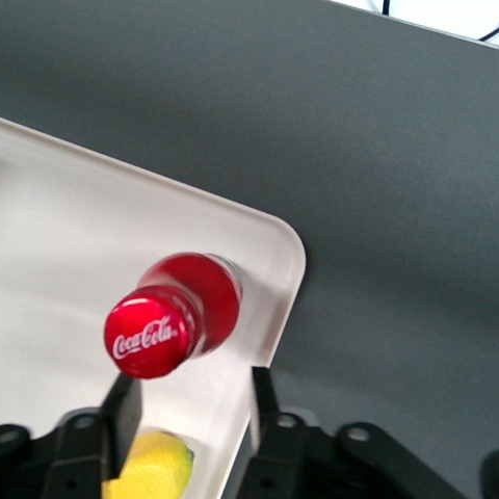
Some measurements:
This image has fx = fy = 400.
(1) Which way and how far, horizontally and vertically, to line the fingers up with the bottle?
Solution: Left by 0.0 in, then up by 1.5 in.
